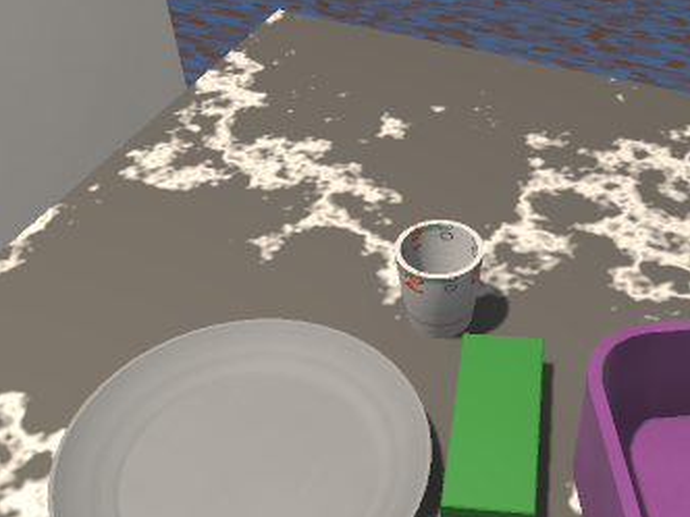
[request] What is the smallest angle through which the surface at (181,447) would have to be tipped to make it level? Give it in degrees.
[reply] 0
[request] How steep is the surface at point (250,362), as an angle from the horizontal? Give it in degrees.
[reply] 26
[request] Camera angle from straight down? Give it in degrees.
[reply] 49
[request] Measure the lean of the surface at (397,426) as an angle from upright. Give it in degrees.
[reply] 61
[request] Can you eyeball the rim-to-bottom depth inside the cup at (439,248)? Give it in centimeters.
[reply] 5.3
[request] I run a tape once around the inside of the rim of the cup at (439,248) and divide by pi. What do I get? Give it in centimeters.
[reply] 4.5
